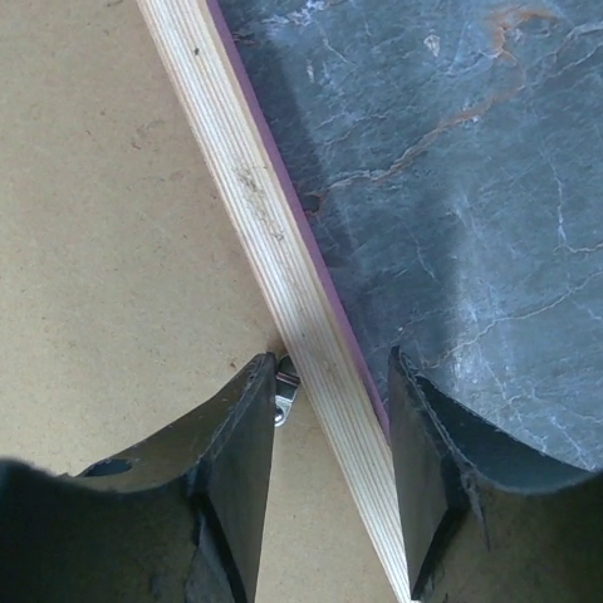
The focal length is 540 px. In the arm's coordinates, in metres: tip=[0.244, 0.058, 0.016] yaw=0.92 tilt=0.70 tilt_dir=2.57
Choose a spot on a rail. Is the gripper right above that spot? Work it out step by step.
Rail: at (235, 163)
Where the gripper would land: (332, 361)
Gap right in the picture ≈ -0.025 m
Gap up in the picture ≈ 0.054 m
Picture right, in the arm's axes = (cos(yaw), sin(yaw)) = (cos(0.92), sin(0.92)) = (0.606, 0.796)
Picture up, in the arm's axes = (-sin(yaw), cos(yaw)) = (-0.796, 0.606)
Move = gap right × picture right + gap up × picture up = -0.025 × (0.606, 0.796) + 0.054 × (-0.796, 0.606) = (-0.058, 0.013) m
New position = tip + move = (0.244, 0.058) + (-0.058, 0.013) = (0.186, 0.071) m
Distance to move = √((-0.058)² + 0.013²) = 0.059 m
Lined up (within 0.02 m)? 0.059 ≥ 0.02, so no
